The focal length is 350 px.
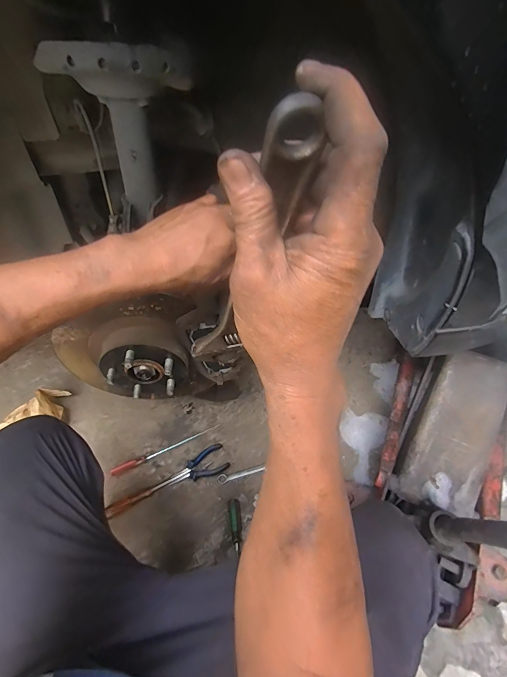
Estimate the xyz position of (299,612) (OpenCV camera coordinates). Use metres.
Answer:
(0.026, 0.156, 0.200)

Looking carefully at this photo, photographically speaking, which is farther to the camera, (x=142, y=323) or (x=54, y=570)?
(x=142, y=323)

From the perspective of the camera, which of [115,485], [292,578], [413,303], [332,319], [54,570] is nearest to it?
[332,319]

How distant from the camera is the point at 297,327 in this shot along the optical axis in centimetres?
17.5

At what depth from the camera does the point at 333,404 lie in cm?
20.9

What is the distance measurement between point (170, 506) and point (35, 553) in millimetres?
374

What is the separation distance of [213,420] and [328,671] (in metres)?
0.712

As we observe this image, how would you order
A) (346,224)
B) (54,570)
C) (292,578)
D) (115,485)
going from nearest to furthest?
1. (346,224)
2. (292,578)
3. (54,570)
4. (115,485)

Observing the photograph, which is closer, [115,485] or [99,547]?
[99,547]

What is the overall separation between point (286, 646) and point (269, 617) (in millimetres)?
16

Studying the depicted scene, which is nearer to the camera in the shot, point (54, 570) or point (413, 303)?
point (54, 570)

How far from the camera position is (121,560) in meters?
0.442

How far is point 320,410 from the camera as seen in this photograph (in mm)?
198

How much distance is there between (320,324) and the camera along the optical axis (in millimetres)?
176

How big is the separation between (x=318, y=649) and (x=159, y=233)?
32.1cm

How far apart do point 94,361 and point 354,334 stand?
729 millimetres

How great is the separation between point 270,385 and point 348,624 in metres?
0.147

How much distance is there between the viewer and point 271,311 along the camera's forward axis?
17.4cm

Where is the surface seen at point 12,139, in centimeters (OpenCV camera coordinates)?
(-40.1, -33.1, 58.2)

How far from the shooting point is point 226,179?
17.1cm

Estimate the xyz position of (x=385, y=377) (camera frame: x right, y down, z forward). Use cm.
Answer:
(36.2, 10.6, 96.2)

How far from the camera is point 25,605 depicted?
0.399 meters

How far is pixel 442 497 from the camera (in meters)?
0.623
